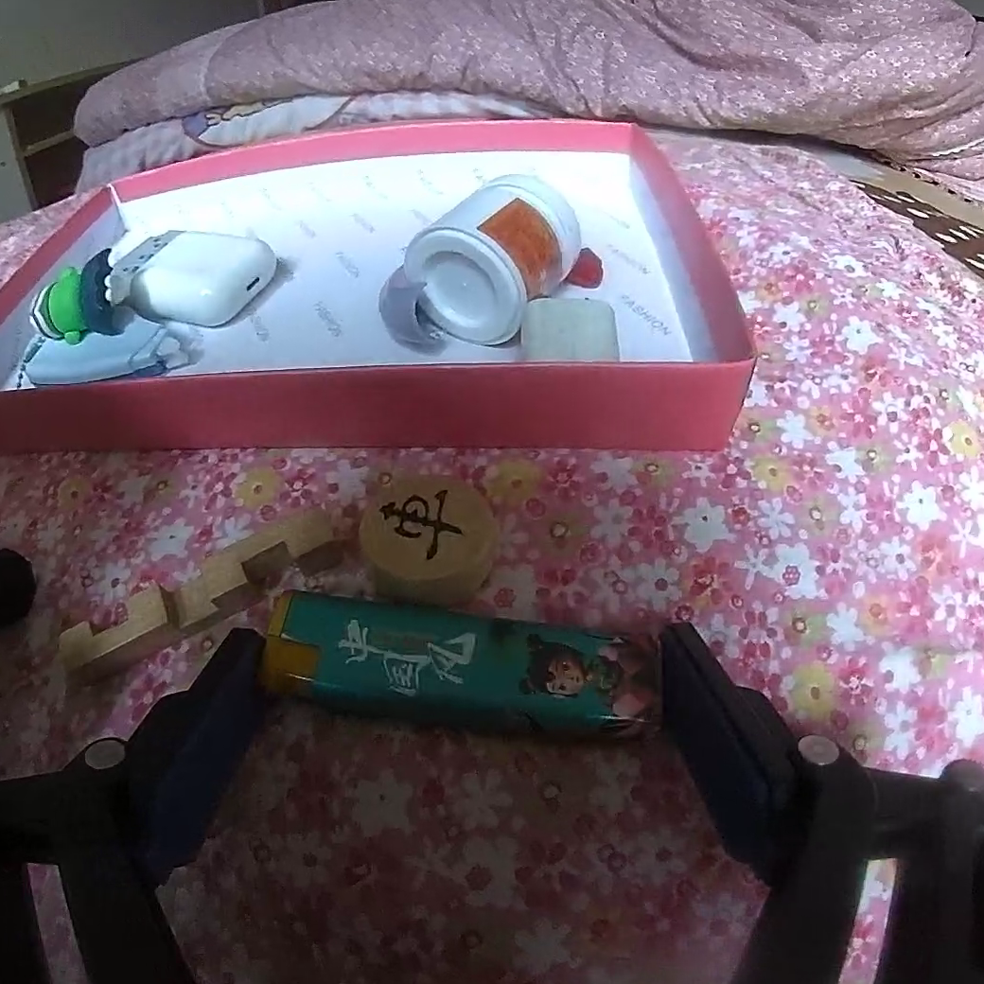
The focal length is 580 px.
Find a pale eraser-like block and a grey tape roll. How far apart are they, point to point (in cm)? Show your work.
Pale eraser-like block: pixel (573, 330), depth ≈ 14.2 cm
Grey tape roll: pixel (402, 310), depth ≈ 17.0 cm
Offset across the image ≈ 4.8 cm
Depth offset = 17.0 - 14.2 = 2.8 cm
Straight-line distance = √(offset across the image² + depth offset²) = √(4.8² + 2.8²) = 5.6 cm
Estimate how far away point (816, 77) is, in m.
0.417
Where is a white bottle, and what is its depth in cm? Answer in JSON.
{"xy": [491, 269], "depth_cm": 15.1}
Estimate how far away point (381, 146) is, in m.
0.245
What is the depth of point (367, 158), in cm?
25.0
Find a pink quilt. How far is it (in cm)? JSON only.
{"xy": [606, 41], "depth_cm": 54.4}
